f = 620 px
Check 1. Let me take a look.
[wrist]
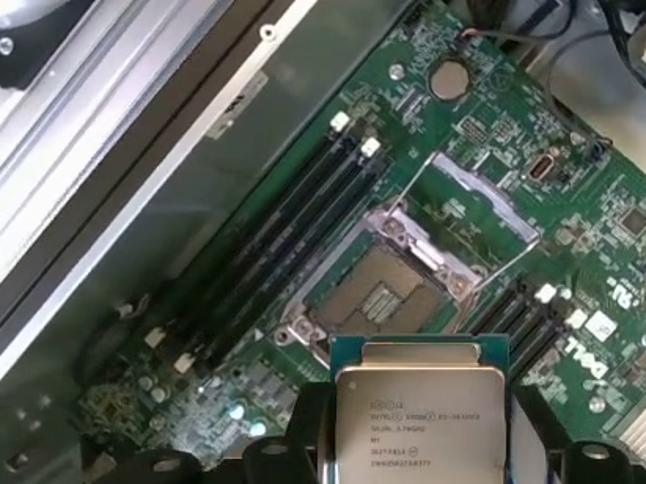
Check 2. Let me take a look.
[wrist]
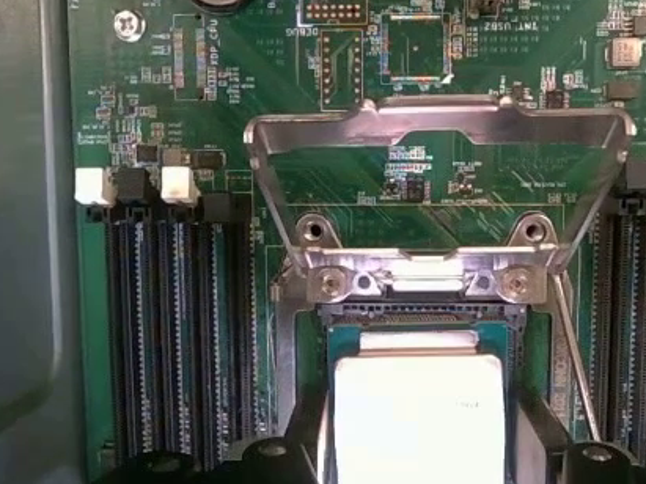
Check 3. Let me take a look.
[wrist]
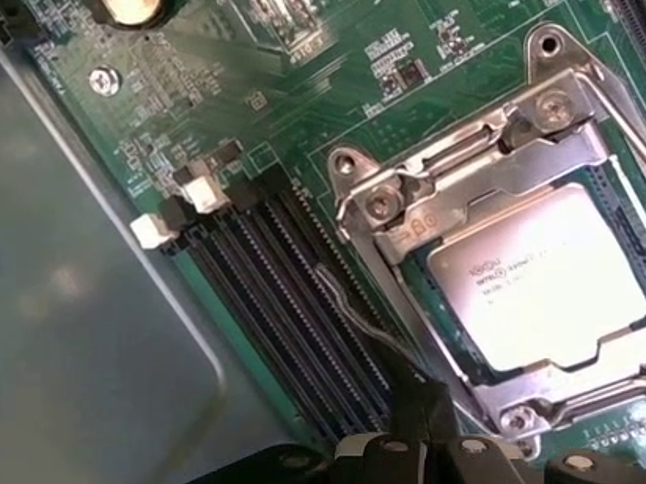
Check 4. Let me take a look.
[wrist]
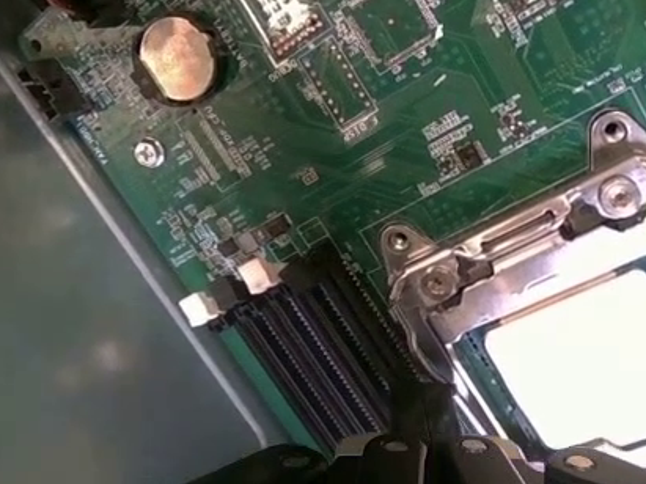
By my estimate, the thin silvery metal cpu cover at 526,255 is 14.0 cm from the camera.
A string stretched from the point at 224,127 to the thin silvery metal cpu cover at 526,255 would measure 8.0 cm.
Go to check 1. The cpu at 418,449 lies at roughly 13.5 cm from the camera.
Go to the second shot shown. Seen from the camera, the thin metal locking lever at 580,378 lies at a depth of 15.2 cm.
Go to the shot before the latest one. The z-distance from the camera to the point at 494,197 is 14.2 cm.
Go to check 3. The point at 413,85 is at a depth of 14.5 cm.
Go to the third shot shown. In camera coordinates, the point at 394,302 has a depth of 16.5 cm.
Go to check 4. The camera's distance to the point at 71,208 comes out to 16.3 cm.
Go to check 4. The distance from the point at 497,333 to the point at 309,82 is 7.5 cm.
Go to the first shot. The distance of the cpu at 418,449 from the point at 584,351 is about 21.5 cm.
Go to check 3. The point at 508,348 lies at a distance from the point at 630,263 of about 3.6 cm.
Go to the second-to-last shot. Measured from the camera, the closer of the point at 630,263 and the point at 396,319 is the point at 630,263.
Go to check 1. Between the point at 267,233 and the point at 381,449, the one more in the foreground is the point at 381,449.
